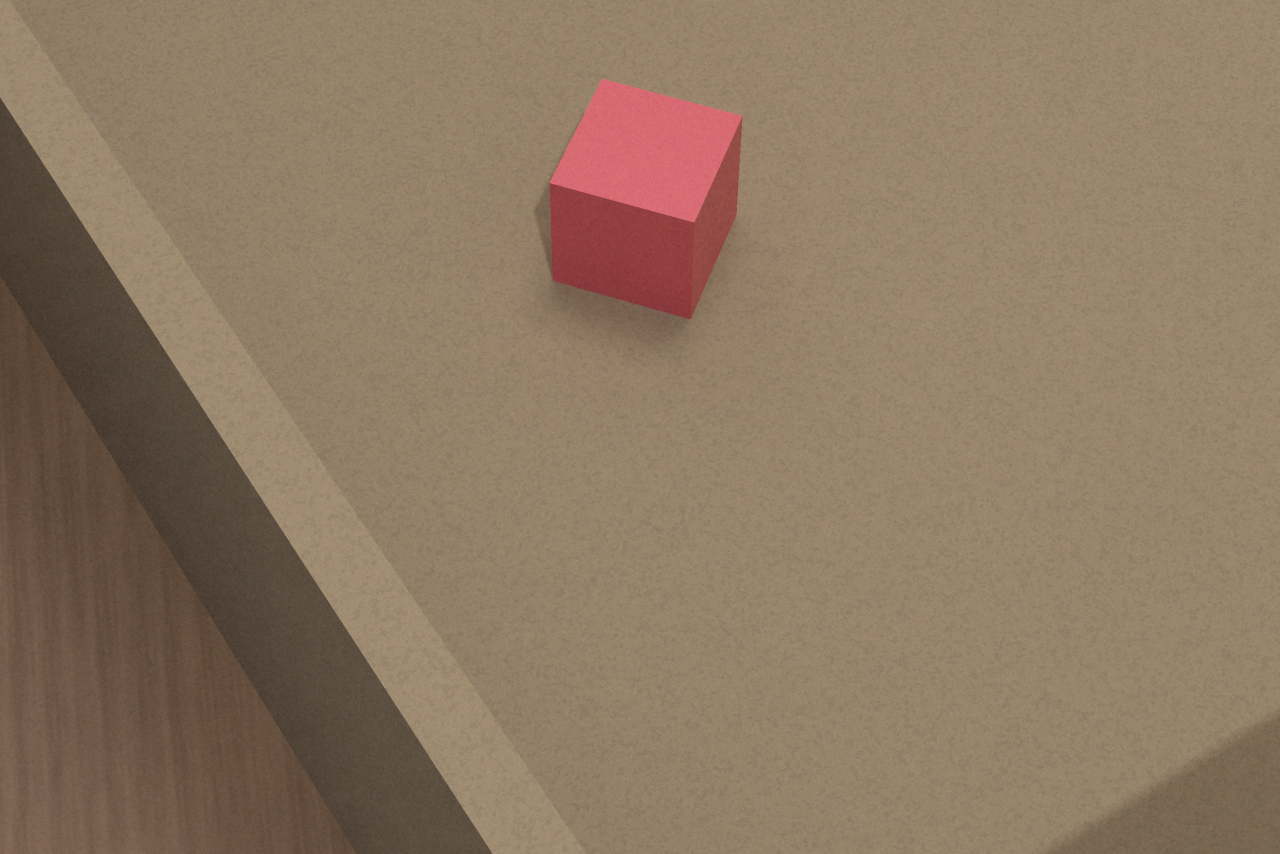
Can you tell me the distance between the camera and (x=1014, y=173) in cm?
42.1

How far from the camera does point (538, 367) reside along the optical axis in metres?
0.395

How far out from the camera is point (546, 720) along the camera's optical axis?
1.173 ft

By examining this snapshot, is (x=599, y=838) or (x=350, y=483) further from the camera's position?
(x=350, y=483)

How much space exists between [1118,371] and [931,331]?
0.030 metres

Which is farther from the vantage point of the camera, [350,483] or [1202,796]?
[350,483]

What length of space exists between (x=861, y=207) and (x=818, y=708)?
0.317 feet

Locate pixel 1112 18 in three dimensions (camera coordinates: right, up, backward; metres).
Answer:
(0.084, 0.073, -0.443)

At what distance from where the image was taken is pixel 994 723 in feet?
1.174

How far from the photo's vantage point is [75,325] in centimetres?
36.1

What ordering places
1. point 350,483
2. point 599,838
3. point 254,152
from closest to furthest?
point 599,838 → point 350,483 → point 254,152

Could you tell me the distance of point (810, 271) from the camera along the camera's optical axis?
40.8 cm

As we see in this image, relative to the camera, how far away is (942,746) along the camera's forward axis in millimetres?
356

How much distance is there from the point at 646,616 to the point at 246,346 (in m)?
0.081

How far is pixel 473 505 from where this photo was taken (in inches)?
14.95

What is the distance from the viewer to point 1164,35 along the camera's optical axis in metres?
0.440

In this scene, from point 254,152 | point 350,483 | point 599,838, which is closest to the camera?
point 599,838

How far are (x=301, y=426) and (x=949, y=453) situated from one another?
0.101m

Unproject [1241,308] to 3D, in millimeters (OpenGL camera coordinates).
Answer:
(98, 19, -404)

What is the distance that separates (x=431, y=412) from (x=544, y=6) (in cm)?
9.2

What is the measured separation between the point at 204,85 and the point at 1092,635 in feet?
0.592

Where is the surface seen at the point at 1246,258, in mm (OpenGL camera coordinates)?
(100, 28, -410)
